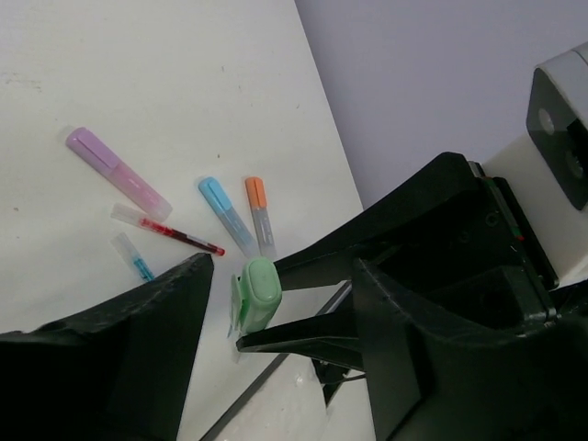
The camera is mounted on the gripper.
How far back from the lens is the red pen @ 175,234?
Approximately 39.4 centimetres
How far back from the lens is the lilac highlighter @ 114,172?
Approximately 34.7 centimetres
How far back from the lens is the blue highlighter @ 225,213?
Approximately 45.3 centimetres
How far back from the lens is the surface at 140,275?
Approximately 35.8 centimetres
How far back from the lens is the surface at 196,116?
Approximately 45.7 centimetres
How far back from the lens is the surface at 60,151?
Approximately 32.1 centimetres
